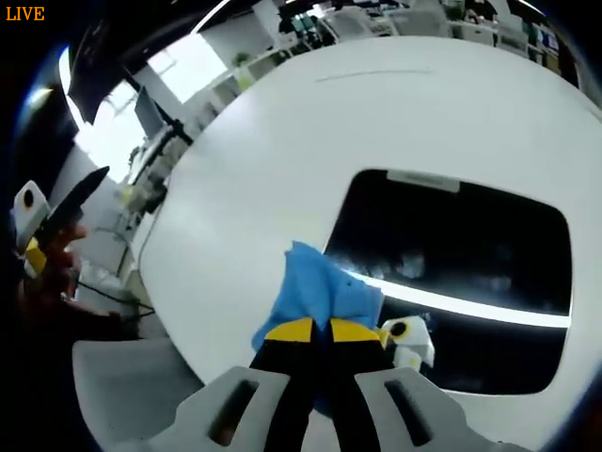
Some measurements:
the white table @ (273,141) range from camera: 0.288 meters.
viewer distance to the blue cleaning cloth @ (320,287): 0.115 meters.
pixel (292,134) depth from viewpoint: 0.276 meters.
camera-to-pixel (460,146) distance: 0.149 meters.
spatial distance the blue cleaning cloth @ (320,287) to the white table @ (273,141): 0.254 meters.
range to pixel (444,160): 0.151 meters.
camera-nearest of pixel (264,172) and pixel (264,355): Pixel (264,355).
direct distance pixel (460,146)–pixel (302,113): 0.256 meters.
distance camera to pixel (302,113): 0.303 meters.
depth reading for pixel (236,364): 0.139 meters.
